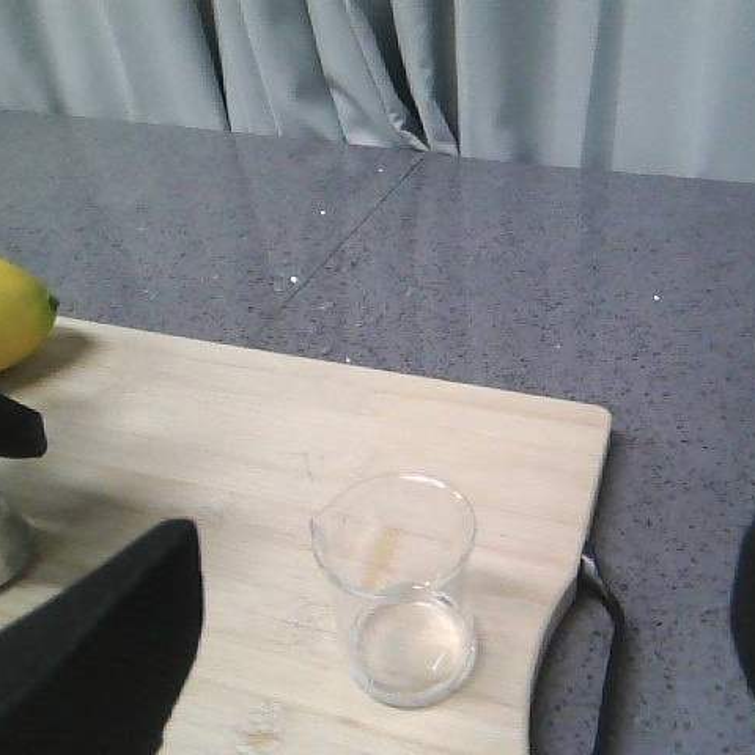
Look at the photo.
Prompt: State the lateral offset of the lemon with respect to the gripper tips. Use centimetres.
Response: left 21.9

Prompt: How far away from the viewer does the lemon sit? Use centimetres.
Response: 37.0

